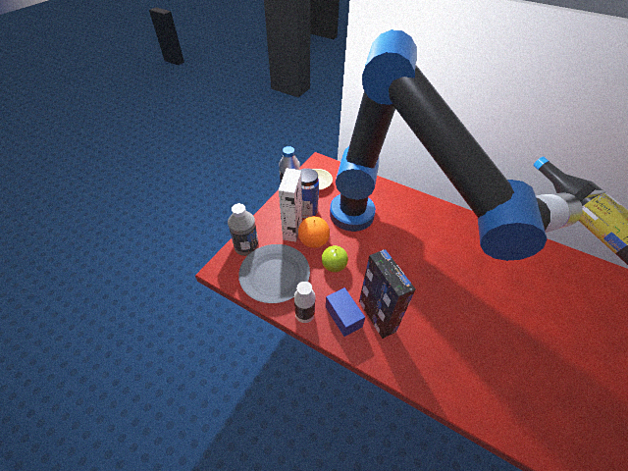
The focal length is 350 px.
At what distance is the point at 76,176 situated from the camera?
6.505 ft

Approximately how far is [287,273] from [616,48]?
88.2cm

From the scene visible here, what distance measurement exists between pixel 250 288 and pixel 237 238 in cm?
12.3

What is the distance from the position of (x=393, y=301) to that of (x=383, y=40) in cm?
46.9

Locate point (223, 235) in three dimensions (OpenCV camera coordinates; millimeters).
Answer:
(-447, 2, 1713)

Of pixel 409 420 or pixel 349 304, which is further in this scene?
pixel 409 420

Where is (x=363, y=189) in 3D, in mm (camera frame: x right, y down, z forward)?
(117, -108, 820)

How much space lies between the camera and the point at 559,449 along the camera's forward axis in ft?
2.005

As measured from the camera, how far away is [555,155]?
96.5cm

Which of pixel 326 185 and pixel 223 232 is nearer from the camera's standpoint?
pixel 326 185

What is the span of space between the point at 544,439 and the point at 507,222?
0.409 meters

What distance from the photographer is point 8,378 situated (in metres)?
1.268

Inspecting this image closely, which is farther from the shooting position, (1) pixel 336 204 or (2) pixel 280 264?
(1) pixel 336 204

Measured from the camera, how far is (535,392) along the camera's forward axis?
67.3cm

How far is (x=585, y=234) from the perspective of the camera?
107.1cm

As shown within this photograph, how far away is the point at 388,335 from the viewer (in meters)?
0.736

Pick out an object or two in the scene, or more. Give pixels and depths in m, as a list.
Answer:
- box (290, 204): 0.801 m
- bottle (242, 231): 0.801 m
- jar (309, 192): 0.878 m

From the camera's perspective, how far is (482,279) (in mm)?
838
